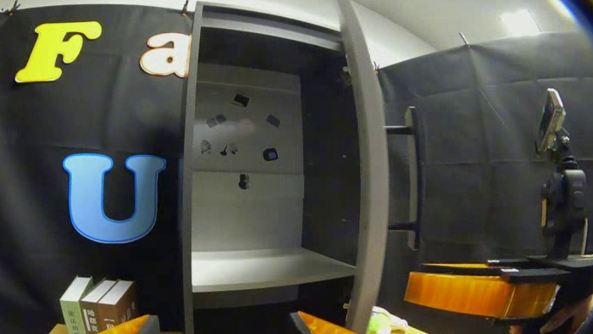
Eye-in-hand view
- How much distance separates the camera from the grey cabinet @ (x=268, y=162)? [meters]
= 0.798
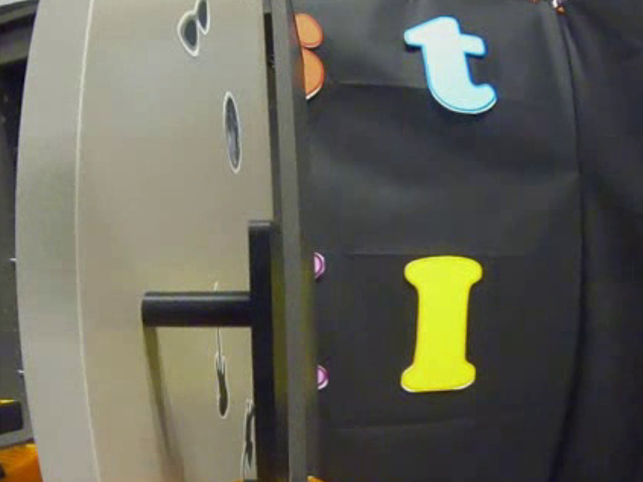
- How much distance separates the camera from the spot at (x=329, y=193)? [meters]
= 0.914
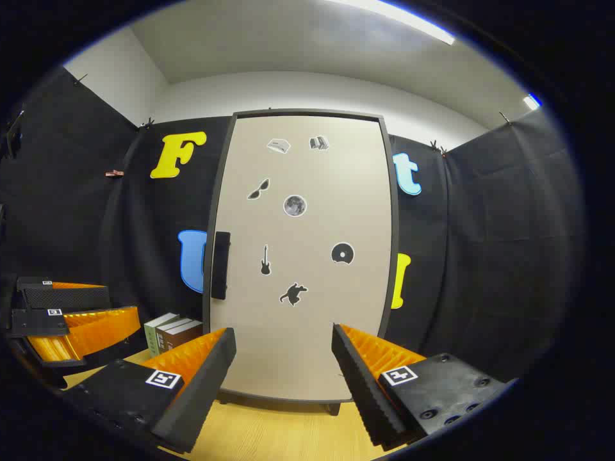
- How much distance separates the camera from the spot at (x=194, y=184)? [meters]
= 0.832
